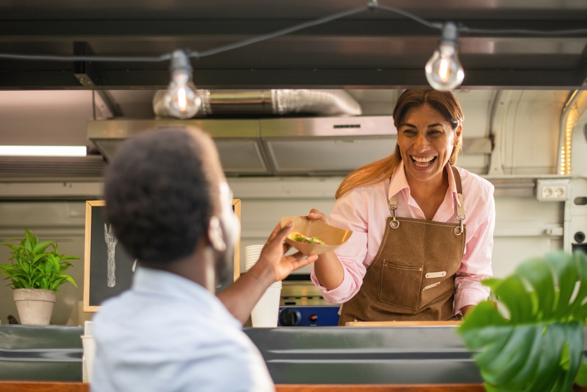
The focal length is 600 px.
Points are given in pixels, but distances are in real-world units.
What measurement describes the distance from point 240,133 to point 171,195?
9.87ft

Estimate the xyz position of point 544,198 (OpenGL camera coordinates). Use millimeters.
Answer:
(1765, -17, -4215)

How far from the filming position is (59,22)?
1.73 metres

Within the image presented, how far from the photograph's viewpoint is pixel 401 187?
7.08ft

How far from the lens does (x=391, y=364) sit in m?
1.56

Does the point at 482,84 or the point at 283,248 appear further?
the point at 482,84

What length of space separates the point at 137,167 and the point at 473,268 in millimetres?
1638

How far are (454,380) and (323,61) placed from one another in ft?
3.33

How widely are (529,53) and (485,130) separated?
105 inches

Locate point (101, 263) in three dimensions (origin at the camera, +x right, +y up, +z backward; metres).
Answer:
(-0.73, -0.26, -2.28)

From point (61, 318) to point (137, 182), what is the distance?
3.93 m

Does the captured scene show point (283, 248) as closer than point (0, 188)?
Yes

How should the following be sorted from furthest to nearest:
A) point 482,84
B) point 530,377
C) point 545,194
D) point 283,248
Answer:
point 545,194 → point 482,84 → point 283,248 → point 530,377

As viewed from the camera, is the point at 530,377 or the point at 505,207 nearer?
the point at 530,377

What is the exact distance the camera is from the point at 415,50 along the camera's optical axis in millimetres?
1816

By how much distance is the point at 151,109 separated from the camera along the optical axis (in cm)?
437

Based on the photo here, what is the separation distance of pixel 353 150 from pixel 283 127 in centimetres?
49

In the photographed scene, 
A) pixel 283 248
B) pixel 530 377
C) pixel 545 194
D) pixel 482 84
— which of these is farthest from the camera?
pixel 545 194

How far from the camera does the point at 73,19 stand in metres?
1.72

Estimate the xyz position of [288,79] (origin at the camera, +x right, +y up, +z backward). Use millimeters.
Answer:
(-16, 376, -1937)

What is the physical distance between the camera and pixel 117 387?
2.72ft

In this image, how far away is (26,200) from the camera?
441cm

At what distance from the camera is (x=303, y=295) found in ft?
12.8
